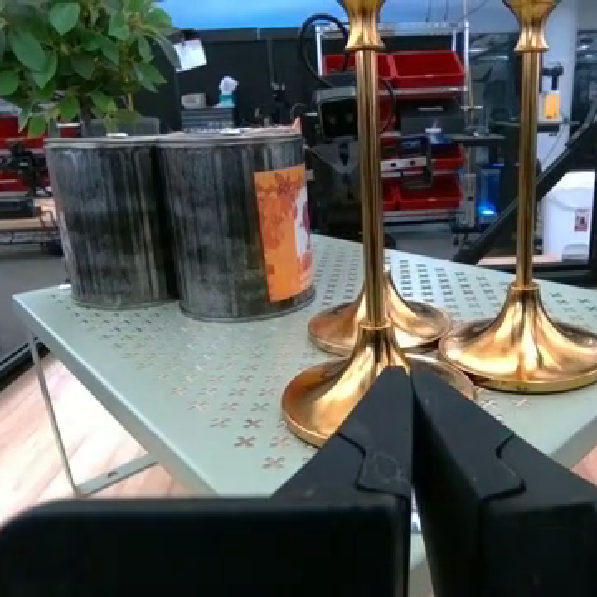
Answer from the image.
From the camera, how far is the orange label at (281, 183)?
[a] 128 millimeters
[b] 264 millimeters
b
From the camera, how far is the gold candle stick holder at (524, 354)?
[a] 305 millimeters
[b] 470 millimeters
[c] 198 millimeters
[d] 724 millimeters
c
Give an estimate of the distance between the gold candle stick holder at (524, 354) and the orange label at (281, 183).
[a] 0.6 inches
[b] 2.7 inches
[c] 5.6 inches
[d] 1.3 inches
c
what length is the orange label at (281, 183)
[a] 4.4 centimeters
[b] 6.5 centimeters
b
